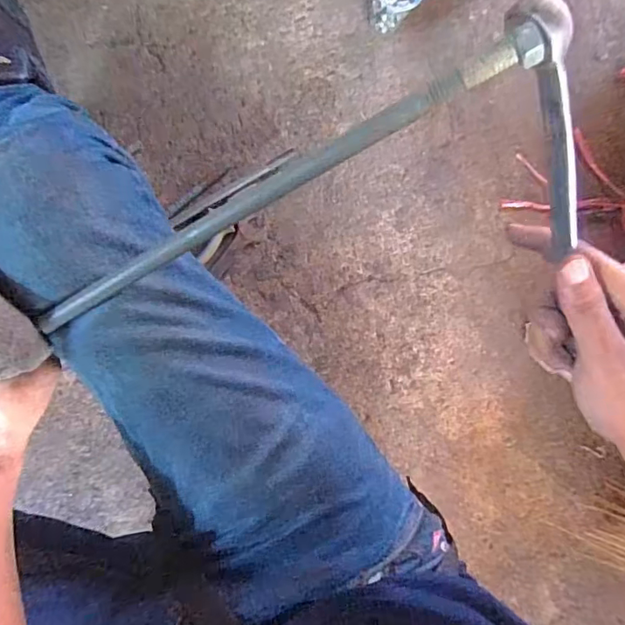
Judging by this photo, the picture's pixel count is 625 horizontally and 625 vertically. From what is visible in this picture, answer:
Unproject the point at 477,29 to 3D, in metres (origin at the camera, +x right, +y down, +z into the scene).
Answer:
(0.269, -0.461, 0.810)

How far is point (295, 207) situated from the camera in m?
0.756

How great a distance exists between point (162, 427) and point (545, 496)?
0.661 meters

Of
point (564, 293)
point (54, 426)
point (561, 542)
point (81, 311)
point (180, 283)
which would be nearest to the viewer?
point (564, 293)

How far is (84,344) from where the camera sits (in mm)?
308

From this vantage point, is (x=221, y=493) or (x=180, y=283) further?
(x=221, y=493)

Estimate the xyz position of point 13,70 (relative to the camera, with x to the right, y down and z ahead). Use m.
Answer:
(-0.351, -0.285, 0.592)

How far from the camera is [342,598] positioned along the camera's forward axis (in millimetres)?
385

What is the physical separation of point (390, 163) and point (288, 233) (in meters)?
0.196

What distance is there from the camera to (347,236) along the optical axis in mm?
761

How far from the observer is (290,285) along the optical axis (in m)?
0.745

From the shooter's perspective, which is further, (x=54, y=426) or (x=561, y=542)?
(x=561, y=542)

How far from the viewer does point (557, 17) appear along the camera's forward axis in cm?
19.3

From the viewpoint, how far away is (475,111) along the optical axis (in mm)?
802

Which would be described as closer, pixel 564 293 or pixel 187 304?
pixel 564 293

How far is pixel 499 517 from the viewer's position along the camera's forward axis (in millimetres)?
765

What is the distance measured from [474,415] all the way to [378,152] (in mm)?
431

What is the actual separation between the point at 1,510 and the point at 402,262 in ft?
1.943

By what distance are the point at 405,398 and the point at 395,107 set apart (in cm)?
44.8

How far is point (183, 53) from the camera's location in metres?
0.751

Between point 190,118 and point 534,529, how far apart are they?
0.805m

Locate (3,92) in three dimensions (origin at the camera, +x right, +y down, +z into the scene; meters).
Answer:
(-0.341, -0.243, 0.555)

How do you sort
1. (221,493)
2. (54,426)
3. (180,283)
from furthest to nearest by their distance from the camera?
1. (54,426)
2. (221,493)
3. (180,283)
